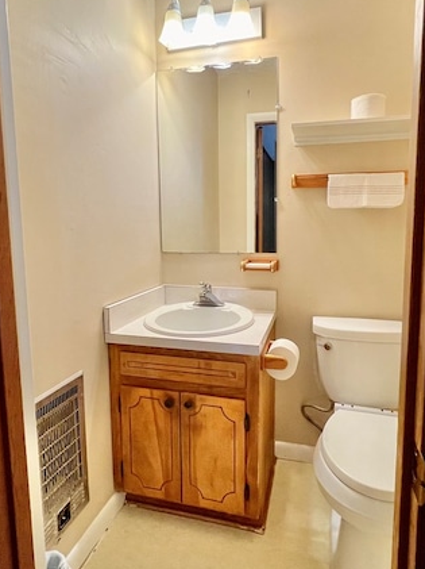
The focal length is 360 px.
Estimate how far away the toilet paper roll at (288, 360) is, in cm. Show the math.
Edges: (281, 338), (281, 381)
Physical span ≈ 18.3 cm
Span in pixels = 381 - 338 = 43 px
Distance from the camera = focal length * physical span / span in pixels = 360 * 18.3 / 43 = 153.2 cm
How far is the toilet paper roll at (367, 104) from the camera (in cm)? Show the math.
Edges: (350, 106), (386, 106)
Physical span ≈ 16.0 cm
Span in pixels = 386 - 350 = 36 px
Distance from the camera = focal length * physical span / span in pixels = 360 * 16.0 / 36 = 160.0 cm
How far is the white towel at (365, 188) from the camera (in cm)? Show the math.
Edges: (326, 191), (405, 190)
Physical span ≈ 36.7 cm
Span in pixels = sqrt((405 - 326)^2 + (191 - 190)^2) = 79 px
Distance from the camera = focal length * physical span / span in pixels = 360 * 36.7 / 79 = 167.2 cm
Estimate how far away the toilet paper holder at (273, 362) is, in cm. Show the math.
Edges: (261, 360), (288, 360)
Physical span ≈ 11.2 cm
Span in pixels = 288 - 261 = 27 px
Distance from the camera = focal length * physical span / span in pixels = 360 * 11.2 / 27 = 149.3 cm
